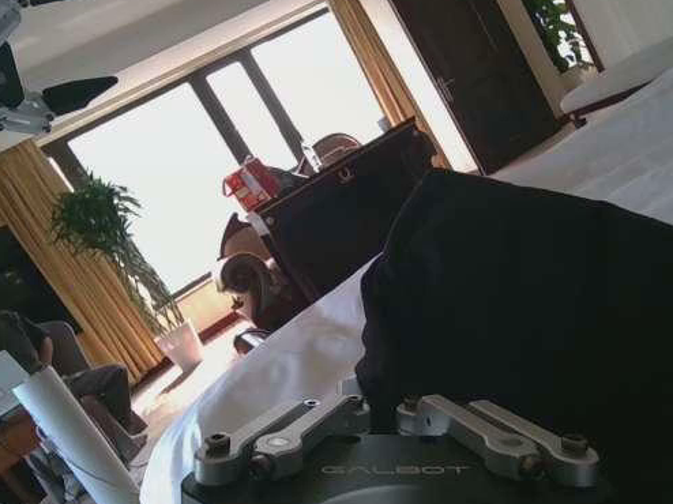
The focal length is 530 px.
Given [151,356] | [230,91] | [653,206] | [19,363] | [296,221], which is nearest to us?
[653,206]

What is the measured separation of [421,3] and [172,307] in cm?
337.0

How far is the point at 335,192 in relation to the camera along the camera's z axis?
3215 mm

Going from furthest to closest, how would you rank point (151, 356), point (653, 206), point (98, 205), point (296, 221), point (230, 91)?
point (230, 91) → point (151, 356) → point (98, 205) → point (296, 221) → point (653, 206)

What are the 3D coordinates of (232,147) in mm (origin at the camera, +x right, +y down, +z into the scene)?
(-963, -964, 5010)

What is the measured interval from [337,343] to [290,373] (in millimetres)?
54

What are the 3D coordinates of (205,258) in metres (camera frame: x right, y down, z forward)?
(-1.185, 0.059, 4.861)

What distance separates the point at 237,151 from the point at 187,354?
194.0cm

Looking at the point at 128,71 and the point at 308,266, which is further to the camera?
the point at 128,71

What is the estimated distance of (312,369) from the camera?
20.10 inches

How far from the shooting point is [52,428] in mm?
2023

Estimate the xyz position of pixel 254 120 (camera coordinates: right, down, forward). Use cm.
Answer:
(-77.3, -123.6, 508.8)

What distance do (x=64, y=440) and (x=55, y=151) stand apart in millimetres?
3251

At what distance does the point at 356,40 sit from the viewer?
17.391ft

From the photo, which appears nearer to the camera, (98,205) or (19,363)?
(19,363)

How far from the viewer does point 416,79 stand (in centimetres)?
502.6

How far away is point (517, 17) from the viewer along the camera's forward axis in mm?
4895

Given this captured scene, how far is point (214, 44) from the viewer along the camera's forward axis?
4.67 m

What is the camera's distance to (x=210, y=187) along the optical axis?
4.91 meters

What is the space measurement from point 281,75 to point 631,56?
9.865 ft

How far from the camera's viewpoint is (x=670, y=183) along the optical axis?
428mm

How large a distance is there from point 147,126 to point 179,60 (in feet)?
2.11

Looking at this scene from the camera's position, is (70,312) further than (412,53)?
No
